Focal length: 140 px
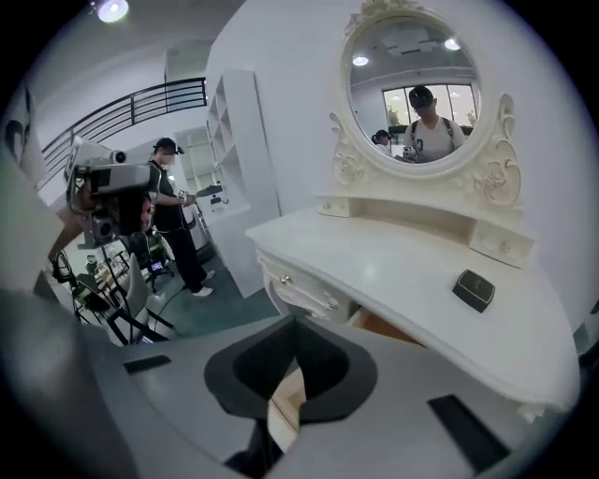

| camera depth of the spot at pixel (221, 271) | 168.9 cm |
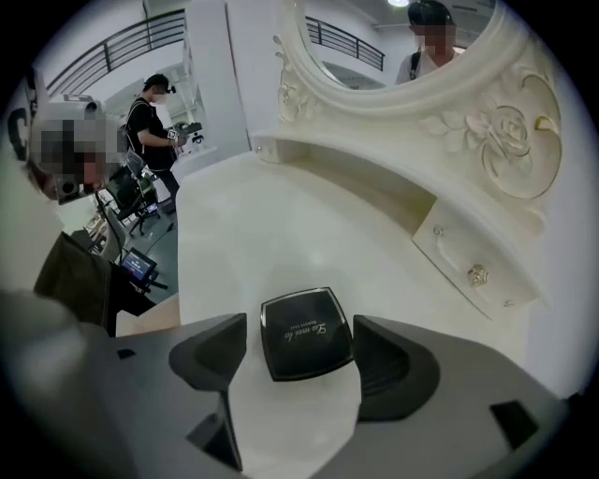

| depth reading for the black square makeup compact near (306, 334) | 9.5 cm |
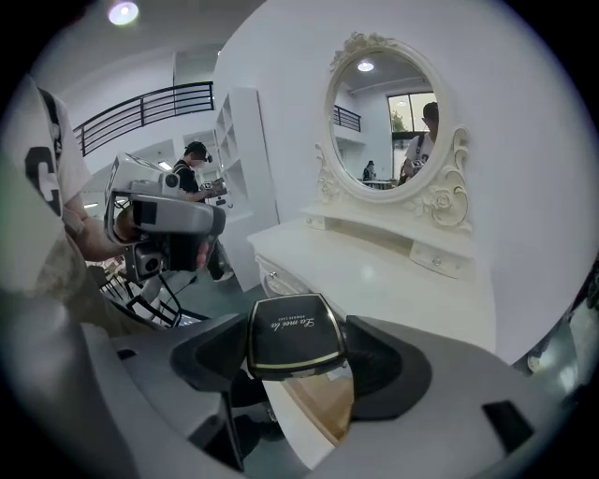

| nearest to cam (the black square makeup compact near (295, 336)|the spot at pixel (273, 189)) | the black square makeup compact near (295, 336) |
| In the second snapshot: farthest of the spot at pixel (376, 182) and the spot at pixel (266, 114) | the spot at pixel (266, 114) |
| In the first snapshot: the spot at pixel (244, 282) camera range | 117.9 cm |
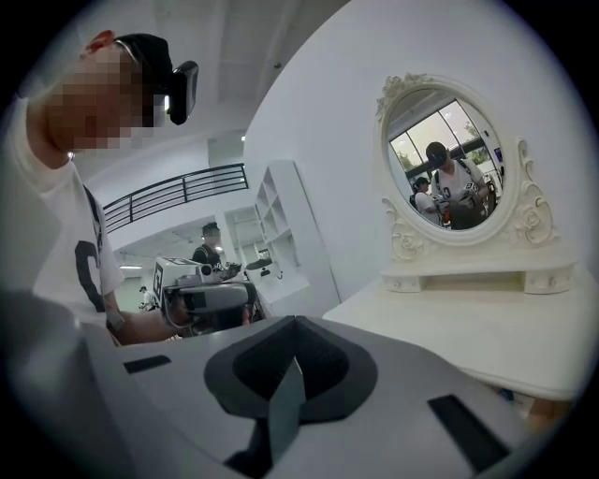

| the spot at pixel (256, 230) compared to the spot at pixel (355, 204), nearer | the spot at pixel (355, 204) |
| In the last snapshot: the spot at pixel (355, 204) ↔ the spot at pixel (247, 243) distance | 328.1 cm |
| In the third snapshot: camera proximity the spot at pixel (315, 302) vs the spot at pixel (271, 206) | the spot at pixel (315, 302) |
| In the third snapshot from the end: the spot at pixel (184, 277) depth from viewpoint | 15.5 cm |
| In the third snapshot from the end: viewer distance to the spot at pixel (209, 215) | 24.0 cm |
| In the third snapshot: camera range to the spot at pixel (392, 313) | 25.3 cm |
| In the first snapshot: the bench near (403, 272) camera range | 21.9 cm |
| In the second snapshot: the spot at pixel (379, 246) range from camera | 16.8 cm |
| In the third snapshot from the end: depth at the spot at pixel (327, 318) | 10.2 cm |
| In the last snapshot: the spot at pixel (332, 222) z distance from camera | 102.5 cm |
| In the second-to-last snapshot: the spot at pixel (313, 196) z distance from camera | 83.5 cm |
